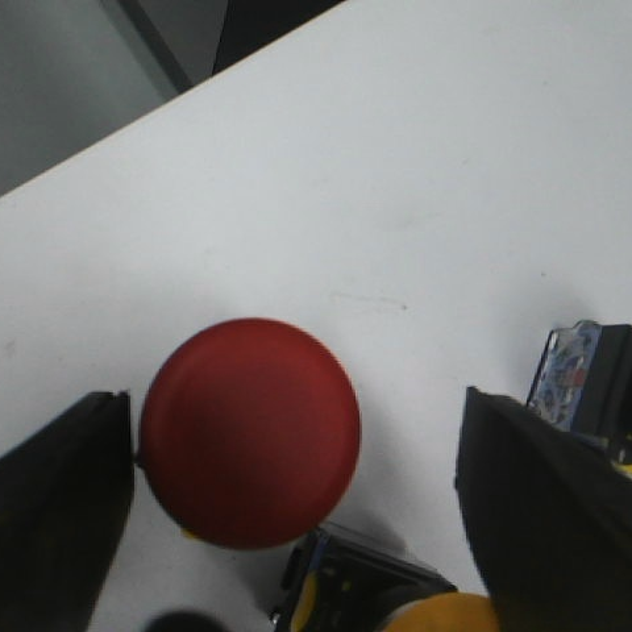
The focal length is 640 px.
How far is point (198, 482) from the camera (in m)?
0.105
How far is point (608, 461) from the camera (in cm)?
16.8
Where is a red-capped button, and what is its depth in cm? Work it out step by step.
Location: (250, 418)
Edge pixels: (249, 319), (249, 547)
Size in pixels = 547 − 319 = 228 px
Physical size ≈ 3.8 cm
Depth = focal length × physical size / size in pixels = 640 × 3.8 / 228 = 10.7 cm
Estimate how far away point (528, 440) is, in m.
0.097
